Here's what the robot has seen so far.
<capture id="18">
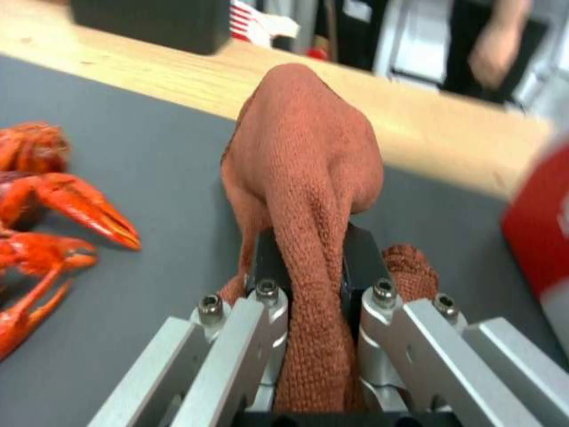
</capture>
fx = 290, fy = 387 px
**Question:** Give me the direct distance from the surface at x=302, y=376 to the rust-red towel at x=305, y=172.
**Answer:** 5.3 cm

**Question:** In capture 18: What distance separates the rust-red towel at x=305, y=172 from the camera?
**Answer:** 10.8 cm

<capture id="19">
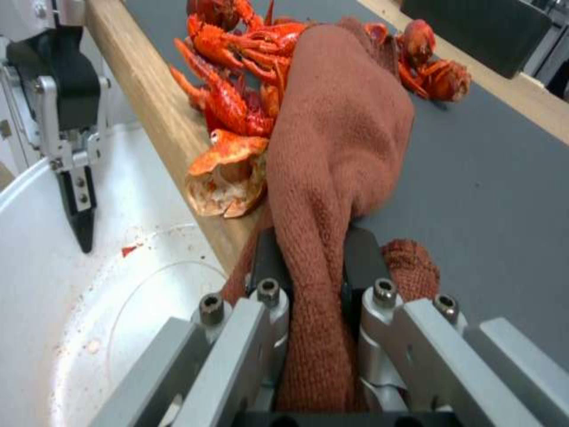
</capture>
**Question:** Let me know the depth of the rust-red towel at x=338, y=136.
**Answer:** 13.0 cm

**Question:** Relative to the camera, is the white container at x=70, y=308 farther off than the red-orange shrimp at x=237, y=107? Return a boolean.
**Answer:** true

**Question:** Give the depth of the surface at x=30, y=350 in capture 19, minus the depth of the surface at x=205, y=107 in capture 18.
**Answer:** -12.1 cm

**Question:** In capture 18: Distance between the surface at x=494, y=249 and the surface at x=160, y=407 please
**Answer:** 25.2 cm

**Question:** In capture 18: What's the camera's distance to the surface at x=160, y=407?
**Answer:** 6.6 cm

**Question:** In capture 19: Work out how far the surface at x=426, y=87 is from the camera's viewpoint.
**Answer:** 33.6 cm

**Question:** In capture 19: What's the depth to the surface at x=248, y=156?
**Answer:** 14.9 cm

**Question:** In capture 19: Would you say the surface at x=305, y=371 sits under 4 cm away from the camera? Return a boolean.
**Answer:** false

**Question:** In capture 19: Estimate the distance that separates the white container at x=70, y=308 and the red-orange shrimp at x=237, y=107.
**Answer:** 21.7 cm

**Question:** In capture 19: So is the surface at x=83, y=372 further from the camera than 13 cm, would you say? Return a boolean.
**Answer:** true

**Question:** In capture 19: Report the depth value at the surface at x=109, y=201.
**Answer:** 28.6 cm

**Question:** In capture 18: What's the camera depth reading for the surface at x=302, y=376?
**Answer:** 8.7 cm

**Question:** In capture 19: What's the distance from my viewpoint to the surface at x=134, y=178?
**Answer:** 29.6 cm

